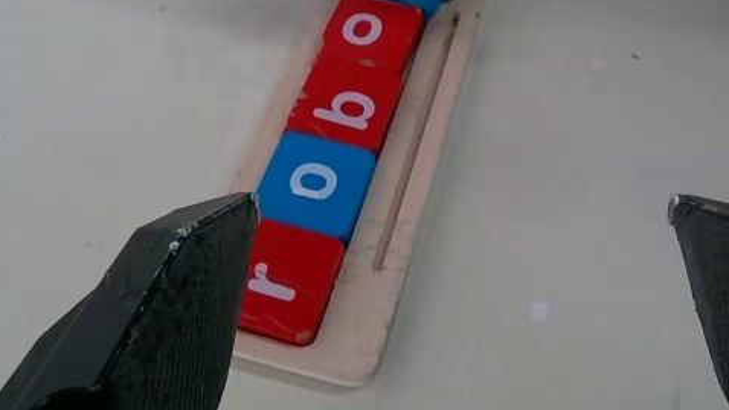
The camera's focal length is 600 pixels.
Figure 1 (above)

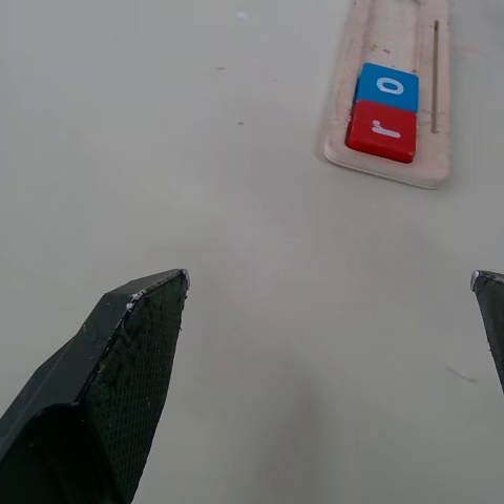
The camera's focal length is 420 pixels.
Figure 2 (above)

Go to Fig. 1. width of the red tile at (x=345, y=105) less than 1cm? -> No
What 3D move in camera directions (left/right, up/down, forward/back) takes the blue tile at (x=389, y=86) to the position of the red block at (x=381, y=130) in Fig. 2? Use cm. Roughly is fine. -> Left 1cm; down 3cm; back 2cm
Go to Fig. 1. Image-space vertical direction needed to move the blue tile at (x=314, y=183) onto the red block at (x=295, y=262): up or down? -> Down
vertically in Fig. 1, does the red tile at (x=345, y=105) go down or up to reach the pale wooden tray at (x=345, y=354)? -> Down
